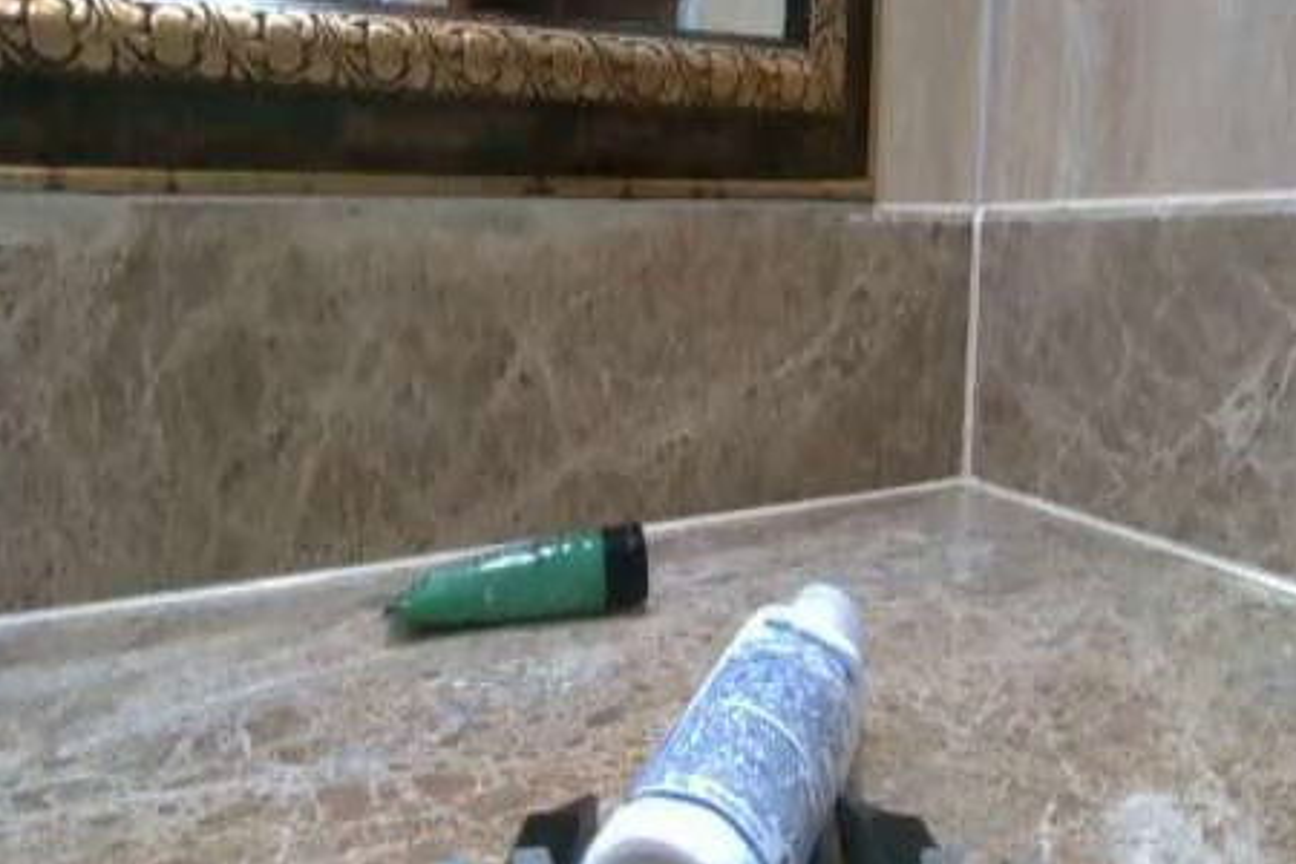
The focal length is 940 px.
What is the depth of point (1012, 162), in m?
0.538
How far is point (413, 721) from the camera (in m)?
0.294
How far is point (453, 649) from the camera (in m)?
0.343
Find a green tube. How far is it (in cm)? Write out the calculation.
Position in the image: (516, 586)
Edges: (391, 599), (645, 565)
Size in pixels = √((645 − 391)² + (599 − 565)²) = 256 px
True size ≈ 9.8 cm
Distance = focal length × true size ÷ size in pixels = 940 × 9.8 ÷ 256 = 36.0 cm
